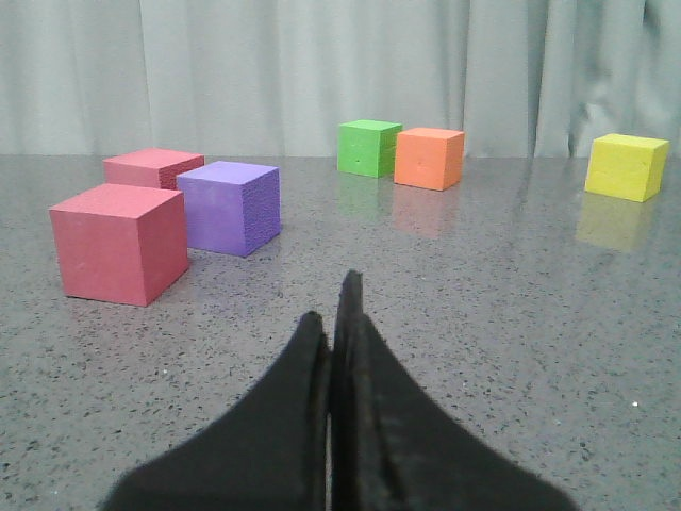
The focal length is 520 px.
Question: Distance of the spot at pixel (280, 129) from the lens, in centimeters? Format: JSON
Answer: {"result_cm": 75.2}

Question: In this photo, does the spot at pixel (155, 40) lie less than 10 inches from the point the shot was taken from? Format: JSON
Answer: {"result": false}

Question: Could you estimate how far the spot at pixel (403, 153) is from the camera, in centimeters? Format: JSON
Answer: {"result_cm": 61.1}

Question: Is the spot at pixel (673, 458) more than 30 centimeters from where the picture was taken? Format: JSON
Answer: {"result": false}

